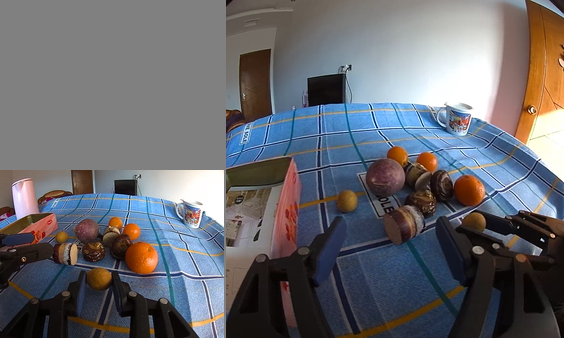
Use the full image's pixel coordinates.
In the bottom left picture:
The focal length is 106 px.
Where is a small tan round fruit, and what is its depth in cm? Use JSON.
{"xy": [99, 278], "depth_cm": 10.2}
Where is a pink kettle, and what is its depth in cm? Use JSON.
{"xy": [24, 198], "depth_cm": 38.4}
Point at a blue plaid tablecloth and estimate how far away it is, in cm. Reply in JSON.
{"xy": [182, 291], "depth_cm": 9.4}
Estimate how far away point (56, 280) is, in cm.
13.4
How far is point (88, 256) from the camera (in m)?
0.158
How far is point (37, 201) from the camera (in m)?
3.296
